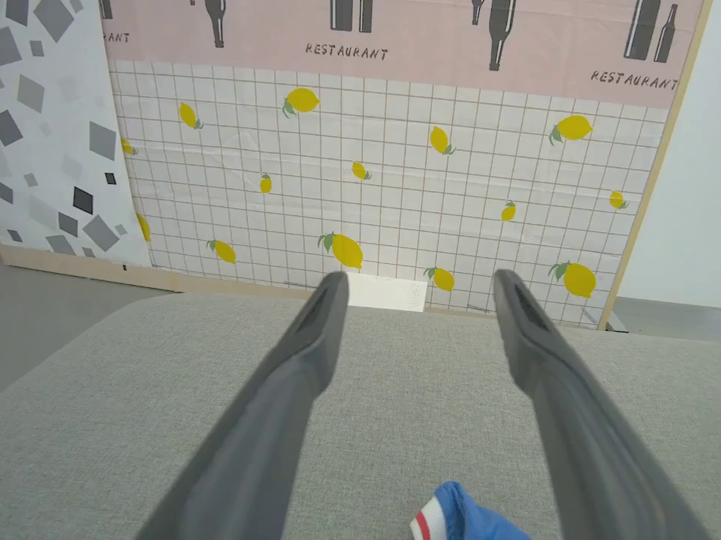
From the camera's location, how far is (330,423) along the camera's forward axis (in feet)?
0.94

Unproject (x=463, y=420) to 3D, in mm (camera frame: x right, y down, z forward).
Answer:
(80, 119, 284)

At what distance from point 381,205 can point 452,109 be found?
10.63 inches

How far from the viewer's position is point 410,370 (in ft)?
1.11

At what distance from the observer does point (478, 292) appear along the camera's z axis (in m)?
0.93

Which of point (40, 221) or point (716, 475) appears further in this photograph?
point (40, 221)

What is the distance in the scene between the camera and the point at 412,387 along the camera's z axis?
12.58 inches

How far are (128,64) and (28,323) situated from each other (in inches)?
28.45

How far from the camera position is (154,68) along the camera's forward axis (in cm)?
86.2

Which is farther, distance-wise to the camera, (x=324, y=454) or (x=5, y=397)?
(x=5, y=397)

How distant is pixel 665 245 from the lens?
943mm

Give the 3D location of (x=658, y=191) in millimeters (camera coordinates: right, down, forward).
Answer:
(805, -213, 887)

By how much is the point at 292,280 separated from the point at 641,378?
858mm

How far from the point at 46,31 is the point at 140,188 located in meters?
0.40

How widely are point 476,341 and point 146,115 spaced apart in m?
0.94

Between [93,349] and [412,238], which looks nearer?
[93,349]

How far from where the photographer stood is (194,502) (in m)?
0.06

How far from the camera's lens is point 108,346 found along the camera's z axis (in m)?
0.39

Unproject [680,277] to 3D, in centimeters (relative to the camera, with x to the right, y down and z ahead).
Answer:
(95.0, 2.3, 97.1)

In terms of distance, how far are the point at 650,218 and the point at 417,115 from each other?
0.72 meters

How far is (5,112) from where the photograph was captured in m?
1.01

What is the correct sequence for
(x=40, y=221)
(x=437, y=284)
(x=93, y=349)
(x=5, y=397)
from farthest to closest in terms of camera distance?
1. (x=40, y=221)
2. (x=437, y=284)
3. (x=93, y=349)
4. (x=5, y=397)

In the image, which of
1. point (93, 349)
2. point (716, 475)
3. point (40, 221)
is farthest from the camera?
point (40, 221)
